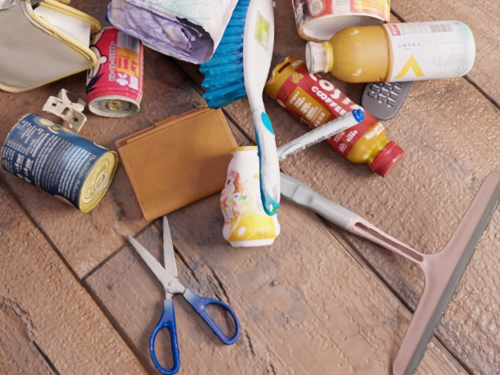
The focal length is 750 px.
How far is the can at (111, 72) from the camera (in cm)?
89.6
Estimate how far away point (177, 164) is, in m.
0.85
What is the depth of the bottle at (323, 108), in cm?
86.8
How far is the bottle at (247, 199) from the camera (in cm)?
82.4
